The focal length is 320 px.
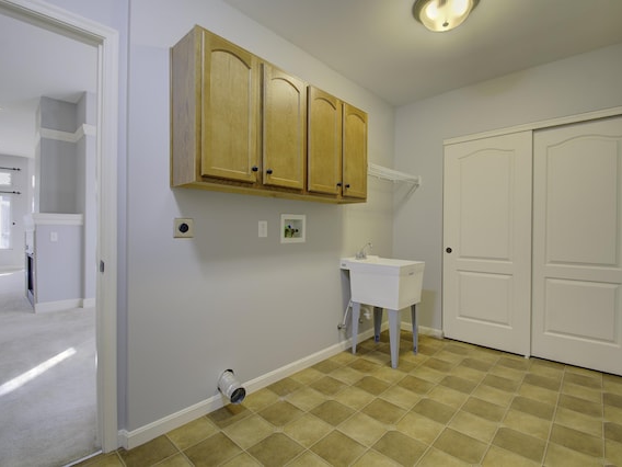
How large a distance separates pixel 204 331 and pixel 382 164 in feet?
8.23

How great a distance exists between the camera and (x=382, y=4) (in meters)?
2.01

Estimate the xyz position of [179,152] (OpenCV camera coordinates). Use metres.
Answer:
(-0.69, -0.42, 1.66)

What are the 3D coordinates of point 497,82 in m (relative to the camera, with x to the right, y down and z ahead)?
(1.75, -1.41, 2.96)

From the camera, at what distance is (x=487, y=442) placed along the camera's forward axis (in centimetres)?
167

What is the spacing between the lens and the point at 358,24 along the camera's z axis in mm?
2223

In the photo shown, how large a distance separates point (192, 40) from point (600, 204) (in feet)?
10.2

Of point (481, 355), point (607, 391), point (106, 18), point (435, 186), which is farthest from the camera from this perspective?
point (435, 186)

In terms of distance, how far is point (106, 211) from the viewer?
1.57 metres

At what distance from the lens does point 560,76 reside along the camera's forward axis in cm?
266

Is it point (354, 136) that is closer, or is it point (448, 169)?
point (354, 136)

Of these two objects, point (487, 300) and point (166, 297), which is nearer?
point (166, 297)

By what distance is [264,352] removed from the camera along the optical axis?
226cm

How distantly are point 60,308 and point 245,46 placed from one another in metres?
4.27

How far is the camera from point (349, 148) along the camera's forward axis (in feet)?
8.21

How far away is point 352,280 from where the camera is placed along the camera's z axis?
2.80 meters

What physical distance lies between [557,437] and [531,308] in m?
1.33

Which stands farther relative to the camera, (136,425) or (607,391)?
(607,391)

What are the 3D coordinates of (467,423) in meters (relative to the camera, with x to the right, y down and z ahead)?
(0.90, 1.10, 1.83)

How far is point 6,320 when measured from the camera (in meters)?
3.73

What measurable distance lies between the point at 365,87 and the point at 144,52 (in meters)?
2.17

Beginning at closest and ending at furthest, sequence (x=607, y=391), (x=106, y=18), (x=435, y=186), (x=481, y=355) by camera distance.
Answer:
1. (x=106, y=18)
2. (x=607, y=391)
3. (x=481, y=355)
4. (x=435, y=186)

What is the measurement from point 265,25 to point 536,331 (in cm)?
332
